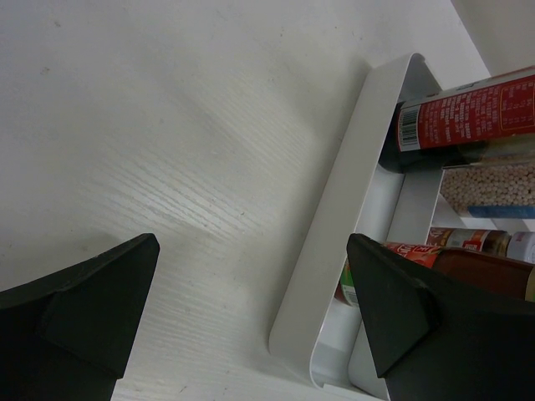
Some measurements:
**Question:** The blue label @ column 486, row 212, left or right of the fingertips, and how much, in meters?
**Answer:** Best guess: 0.212 m to the right.

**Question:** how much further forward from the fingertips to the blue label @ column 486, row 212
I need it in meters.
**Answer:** I'd say 0.102 m.

